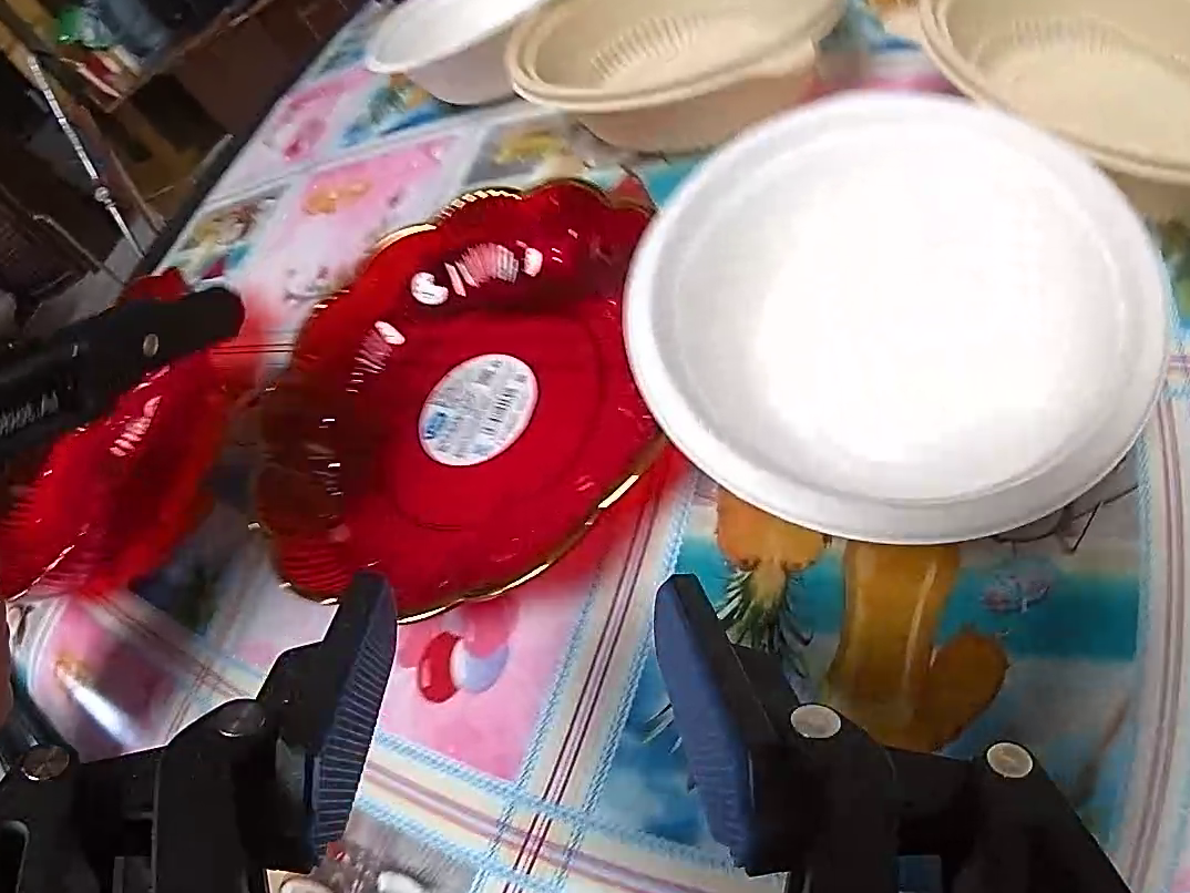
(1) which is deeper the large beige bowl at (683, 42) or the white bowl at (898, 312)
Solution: the large beige bowl
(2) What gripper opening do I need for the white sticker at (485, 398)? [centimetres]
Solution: around 4.5 centimetres
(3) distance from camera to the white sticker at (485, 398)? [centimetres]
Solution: around 23.2 centimetres
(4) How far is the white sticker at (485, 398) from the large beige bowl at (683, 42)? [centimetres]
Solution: around 20.7 centimetres
